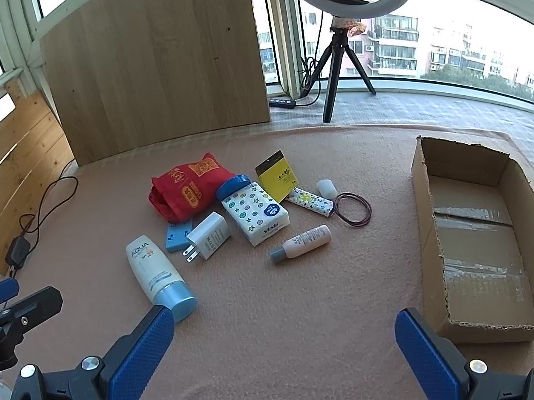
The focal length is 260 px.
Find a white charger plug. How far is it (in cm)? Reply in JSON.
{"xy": [212, 231], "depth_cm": 29.6}
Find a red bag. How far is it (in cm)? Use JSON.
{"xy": [183, 191], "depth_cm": 33.6}
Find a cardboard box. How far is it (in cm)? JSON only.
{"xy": [491, 258], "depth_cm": 24.7}
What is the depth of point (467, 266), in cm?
24.9
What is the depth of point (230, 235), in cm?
32.9
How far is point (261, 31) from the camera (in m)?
0.47
